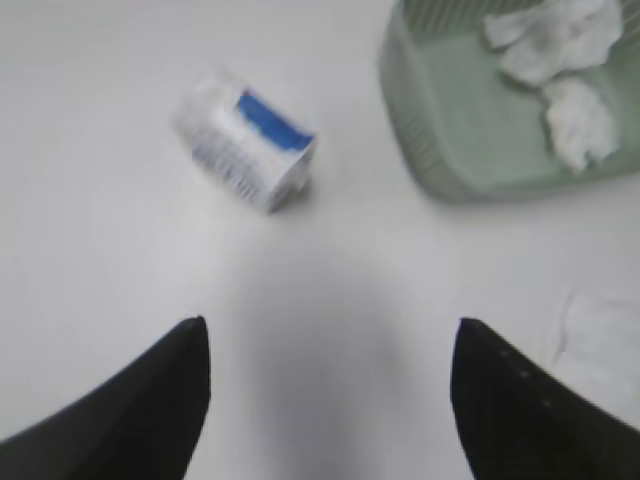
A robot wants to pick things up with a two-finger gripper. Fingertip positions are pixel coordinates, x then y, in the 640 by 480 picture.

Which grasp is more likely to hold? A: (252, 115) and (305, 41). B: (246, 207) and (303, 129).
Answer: B

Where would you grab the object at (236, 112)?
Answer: [[211, 191], [276, 103]]

